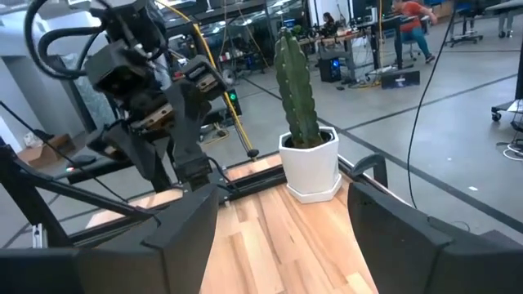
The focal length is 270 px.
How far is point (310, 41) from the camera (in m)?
5.466
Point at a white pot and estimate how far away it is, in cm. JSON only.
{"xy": [313, 175], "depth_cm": 57.0}
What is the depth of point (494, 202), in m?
1.566
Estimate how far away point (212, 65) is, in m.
0.308
